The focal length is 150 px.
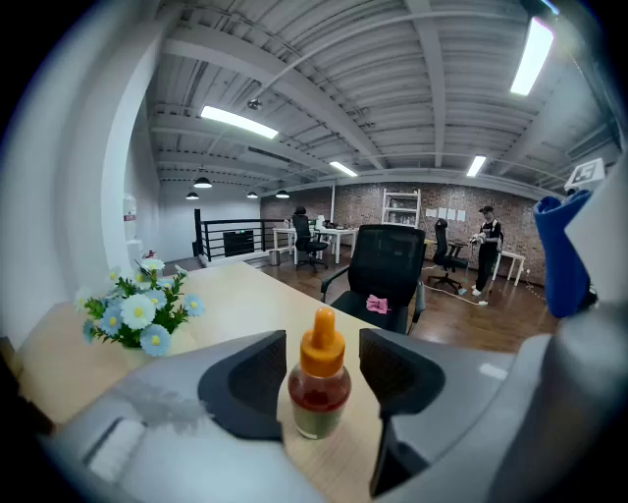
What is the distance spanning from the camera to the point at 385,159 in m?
3.636

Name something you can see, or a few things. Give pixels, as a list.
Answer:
- small bottle (320,390)

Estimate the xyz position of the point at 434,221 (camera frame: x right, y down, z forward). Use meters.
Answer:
(3.320, -0.936, 3.532)

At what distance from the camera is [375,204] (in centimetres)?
449.4

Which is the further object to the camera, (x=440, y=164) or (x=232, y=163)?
(x=232, y=163)

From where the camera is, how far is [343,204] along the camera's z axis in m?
5.128

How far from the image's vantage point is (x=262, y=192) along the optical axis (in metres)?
6.245

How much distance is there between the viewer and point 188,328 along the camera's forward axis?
0.839 feet

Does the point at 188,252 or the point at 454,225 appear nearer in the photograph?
the point at 454,225

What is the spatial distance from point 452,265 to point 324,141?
12.349ft

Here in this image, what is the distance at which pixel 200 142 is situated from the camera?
2.615 m

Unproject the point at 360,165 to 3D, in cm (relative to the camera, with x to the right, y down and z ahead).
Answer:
(137.5, -283.6, 421.6)

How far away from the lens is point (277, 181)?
5.678 m

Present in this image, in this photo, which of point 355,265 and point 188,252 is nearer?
point 355,265

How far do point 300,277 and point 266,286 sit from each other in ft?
6.804

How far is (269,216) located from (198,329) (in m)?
6.805

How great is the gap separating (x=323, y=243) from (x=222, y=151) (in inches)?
156.50

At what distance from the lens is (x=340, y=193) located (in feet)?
16.870
